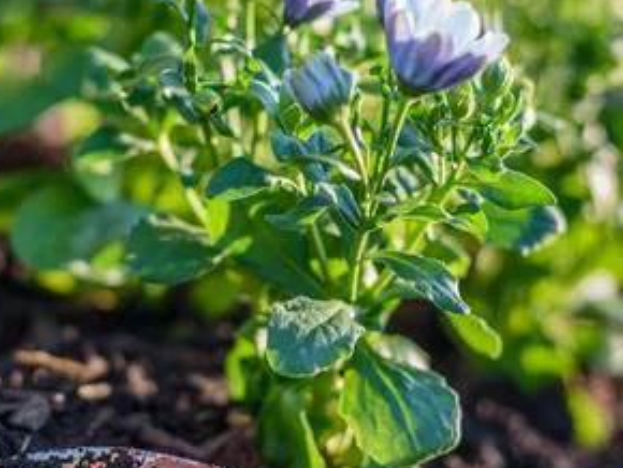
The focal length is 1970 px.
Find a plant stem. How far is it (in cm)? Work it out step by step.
Location: (374, 202)
Opposite edges: (349, 299), (402, 97)
Size in the image = √((402 − 349)² + (299 − 97)²) = 209 px
True size ≈ 6.5 cm
Depth = focal length × true size / size in the image = 1970 × 6.5 / 209 = 61.3 cm
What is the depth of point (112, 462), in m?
0.620
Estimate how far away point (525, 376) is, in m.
0.856
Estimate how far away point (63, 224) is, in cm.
78.7
